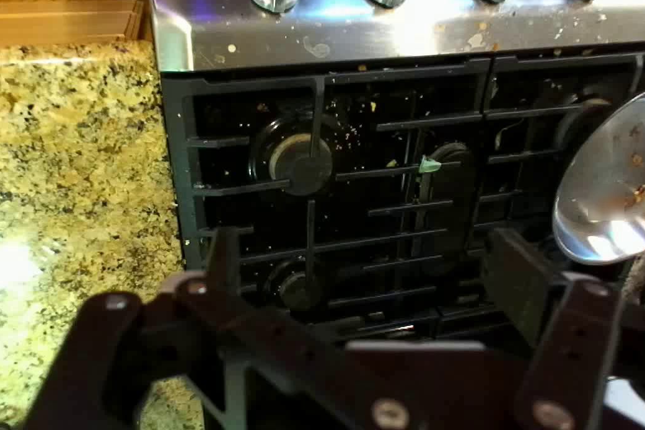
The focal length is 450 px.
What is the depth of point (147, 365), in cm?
11.4
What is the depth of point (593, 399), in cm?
7.2
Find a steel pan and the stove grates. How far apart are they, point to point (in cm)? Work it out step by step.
Steel pan: pixel (616, 188), depth ≈ 65.8 cm
Stove grates: pixel (318, 250), depth ≈ 62.7 cm
Gap across the image ≈ 44.1 cm
Depth gap = 65.8 − 62.7 = 3.1 cm
Straight-line distance = √(gap across the image² + depth gap²) = √(44.1² + 3.1²) = 44.2 cm
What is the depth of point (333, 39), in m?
0.497
